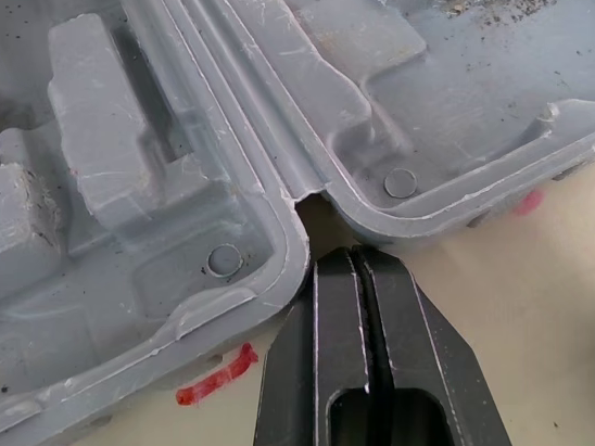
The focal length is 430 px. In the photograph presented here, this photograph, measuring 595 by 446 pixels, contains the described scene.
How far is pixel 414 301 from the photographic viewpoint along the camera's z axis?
0.231 ft

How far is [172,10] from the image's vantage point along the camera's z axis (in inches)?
4.37

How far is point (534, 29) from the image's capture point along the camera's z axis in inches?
4.67

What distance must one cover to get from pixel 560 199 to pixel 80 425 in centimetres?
11.7

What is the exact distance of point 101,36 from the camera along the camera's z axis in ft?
0.369

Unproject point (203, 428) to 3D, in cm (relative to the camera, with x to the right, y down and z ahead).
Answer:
(-2.1, 4.6, 9.5)

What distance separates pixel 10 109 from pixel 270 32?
0.078 meters

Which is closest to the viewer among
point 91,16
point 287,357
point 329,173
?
point 287,357

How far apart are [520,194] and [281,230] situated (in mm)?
49

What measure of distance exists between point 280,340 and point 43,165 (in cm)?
8.1

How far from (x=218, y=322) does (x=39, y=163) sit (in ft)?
0.232

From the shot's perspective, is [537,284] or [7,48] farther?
[7,48]

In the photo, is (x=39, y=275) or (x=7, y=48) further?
(x=7, y=48)

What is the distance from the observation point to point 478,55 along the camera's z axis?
11.6 centimetres

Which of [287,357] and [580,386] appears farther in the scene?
[580,386]

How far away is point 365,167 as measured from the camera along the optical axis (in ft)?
0.333

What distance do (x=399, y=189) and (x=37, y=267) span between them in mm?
83

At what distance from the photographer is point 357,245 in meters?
0.095

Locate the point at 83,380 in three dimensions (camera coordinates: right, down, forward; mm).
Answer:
(-37, 27, 73)

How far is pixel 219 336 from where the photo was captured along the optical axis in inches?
2.84

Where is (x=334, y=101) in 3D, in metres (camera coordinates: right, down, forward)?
(0.009, -0.028, 0.099)

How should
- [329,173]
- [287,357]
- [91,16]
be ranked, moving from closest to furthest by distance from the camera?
[287,357] < [329,173] < [91,16]

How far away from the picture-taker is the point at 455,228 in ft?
0.273
